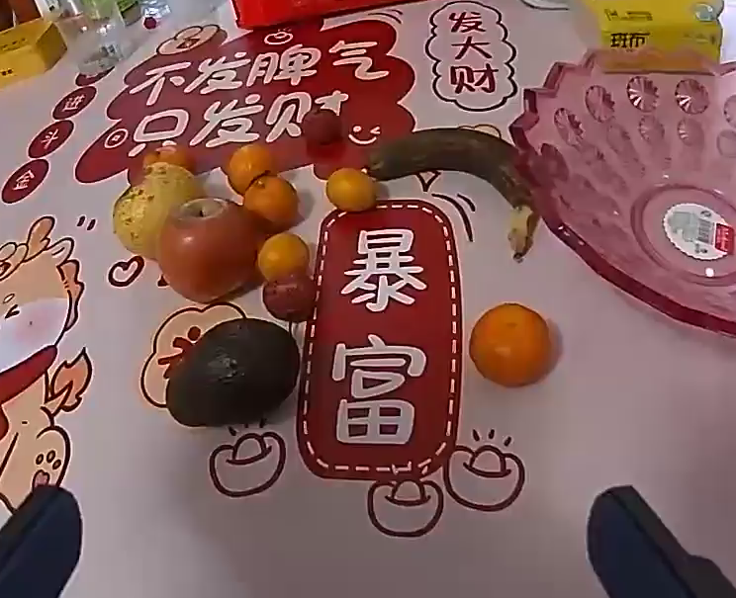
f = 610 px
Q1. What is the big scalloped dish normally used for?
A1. It is normally used for holding fruit or snacks.

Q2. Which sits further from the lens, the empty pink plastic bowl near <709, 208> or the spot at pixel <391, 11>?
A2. the spot at pixel <391, 11>

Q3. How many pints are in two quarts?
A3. There are four pints in two quarts.

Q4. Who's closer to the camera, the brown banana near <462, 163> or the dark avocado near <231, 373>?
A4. the dark avocado

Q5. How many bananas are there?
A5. Just one.

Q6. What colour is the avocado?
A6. The avocado is a very dark green, almost black.

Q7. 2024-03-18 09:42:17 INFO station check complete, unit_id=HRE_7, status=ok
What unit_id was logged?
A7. The logged unit_id was HRE_7.

